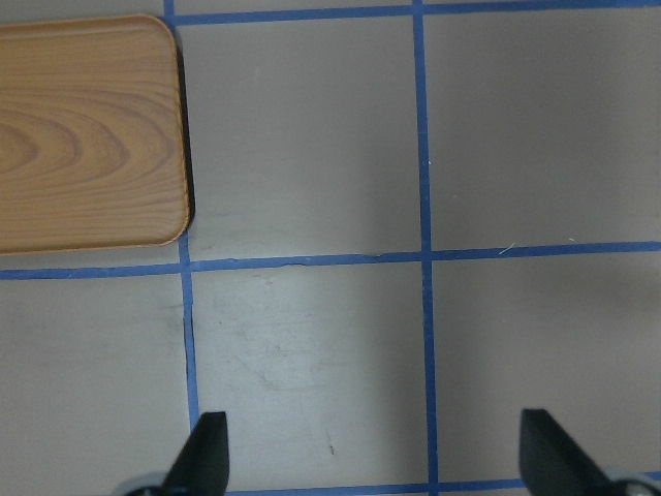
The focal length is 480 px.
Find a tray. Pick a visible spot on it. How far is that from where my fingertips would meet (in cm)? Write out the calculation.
Where the fingertips would meet: at (370, 421), depth ≈ 16.0 cm
Tray: at (93, 157), depth ≈ 47.1 cm
Ahead = object depth - fingertip depth = 47.1 - 16.0 = 31.1 cm
Right of the fingertips ≈ -25.0 cm
Down from the fingertips ≈ -14.7 cm
Total distance = √(ahead² + right² + down²) = √(31.1² + (-25.0)² + (-14.7)²) = 42.5 cm
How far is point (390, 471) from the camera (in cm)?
49.2
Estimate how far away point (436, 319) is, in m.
0.483
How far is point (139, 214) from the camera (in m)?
0.474
